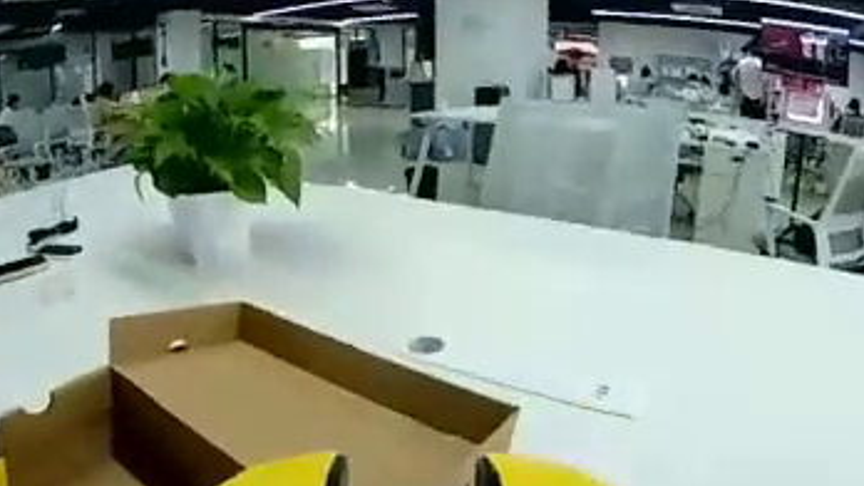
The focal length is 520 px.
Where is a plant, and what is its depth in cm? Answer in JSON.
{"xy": [212, 135], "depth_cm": 77.6}
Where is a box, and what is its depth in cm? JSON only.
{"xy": [212, 390], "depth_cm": 38.9}
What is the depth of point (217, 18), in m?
5.152
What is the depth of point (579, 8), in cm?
512.8
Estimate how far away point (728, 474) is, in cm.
35.2
